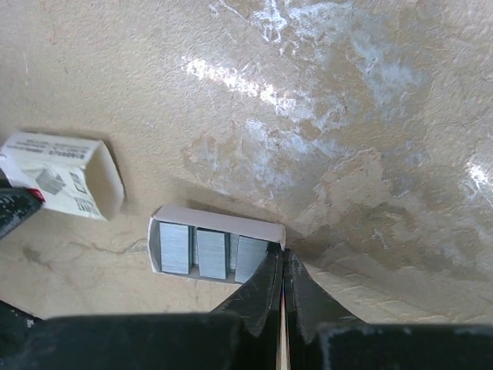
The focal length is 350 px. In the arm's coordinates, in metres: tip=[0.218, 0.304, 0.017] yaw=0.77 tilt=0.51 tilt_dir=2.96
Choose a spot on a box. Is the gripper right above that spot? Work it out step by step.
Box: pixel (73, 174)
Going straight down, the gripper lands at: (289, 247)
Offset right in the image ~ -0.095 m
Offset up in the image ~ 0.031 m
Image right, in the arm's axes = (cos(yaw), sin(yaw)) = (cos(0.77), sin(0.77)) = (0.718, 0.696)
Image up, in the arm's axes = (-sin(yaw), cos(yaw)) = (-0.696, 0.718)
Move = offset right * image right + offset up * image up = -0.095 * (0.718, 0.696) + 0.031 * (-0.696, 0.718) = (-0.090, -0.044) m
Goal = tip + move = (0.218, 0.304) + (-0.090, -0.044) = (0.128, 0.260) m
Distance to move = sqrt((-0.090)**2 + (-0.044)**2) = 0.100 m
Lined up (within 0.02 m)? 0.100 >= 0.02, so no
